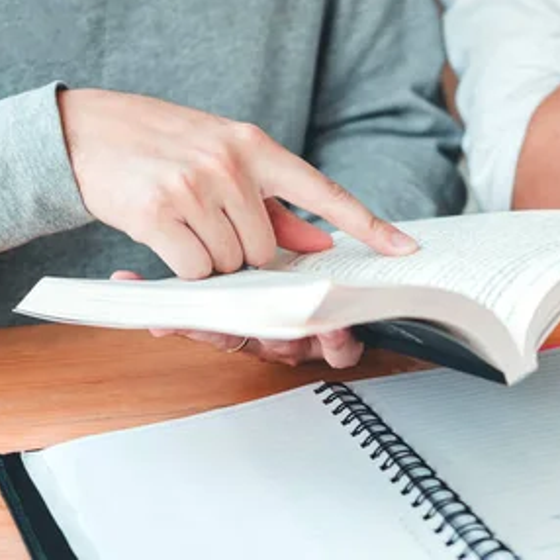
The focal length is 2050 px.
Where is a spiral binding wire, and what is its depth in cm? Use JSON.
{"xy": [416, 478], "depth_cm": 82.0}
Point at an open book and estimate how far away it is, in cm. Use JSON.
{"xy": [400, 300], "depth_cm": 77.4}
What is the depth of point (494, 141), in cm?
119.4
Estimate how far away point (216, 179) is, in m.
0.896
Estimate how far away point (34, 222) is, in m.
0.942
